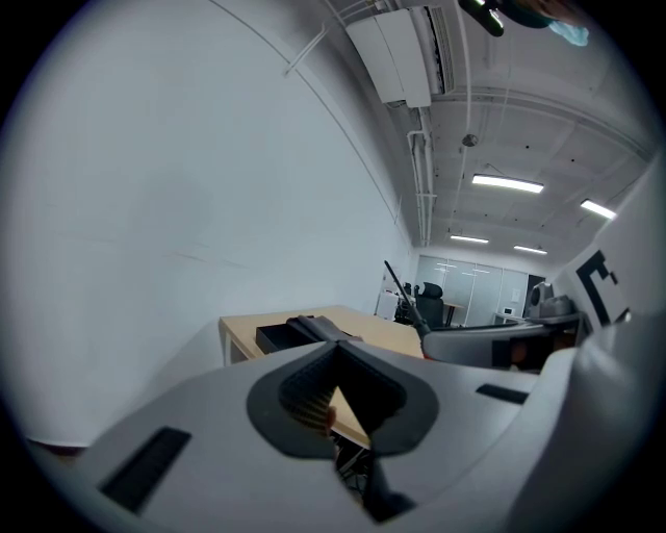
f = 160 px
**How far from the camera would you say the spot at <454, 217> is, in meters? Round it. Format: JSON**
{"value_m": 3.88}

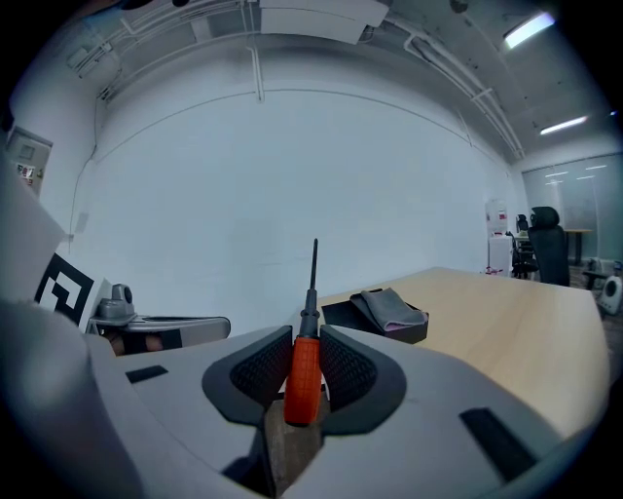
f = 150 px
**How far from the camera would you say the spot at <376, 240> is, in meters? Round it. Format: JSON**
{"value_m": 0.84}

